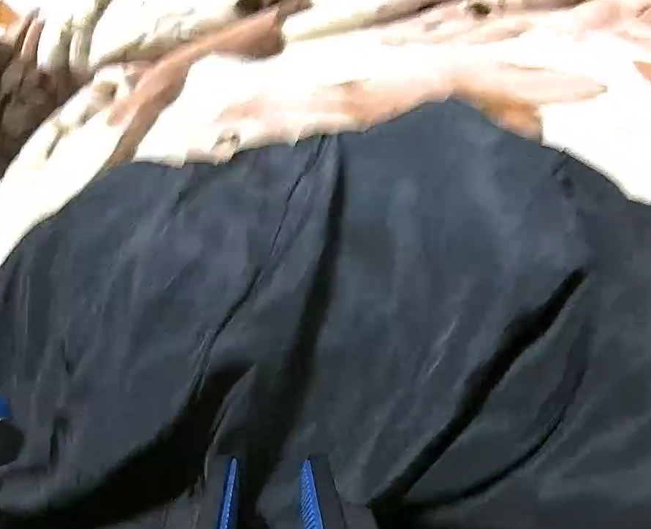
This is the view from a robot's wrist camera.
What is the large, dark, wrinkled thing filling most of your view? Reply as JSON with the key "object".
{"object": "a piece of dark fabric, possibly a garment"}

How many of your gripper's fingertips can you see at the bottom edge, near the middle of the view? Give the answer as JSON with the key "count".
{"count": 2}

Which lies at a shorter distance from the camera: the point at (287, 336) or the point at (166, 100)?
the point at (287, 336)

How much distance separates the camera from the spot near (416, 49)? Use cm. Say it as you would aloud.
forty-six centimetres

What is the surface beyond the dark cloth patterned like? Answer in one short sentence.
It is a pale cream colour with blurry brown and pinkish-tan shapes printed on it.

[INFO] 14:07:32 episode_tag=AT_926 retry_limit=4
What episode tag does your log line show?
AT_926

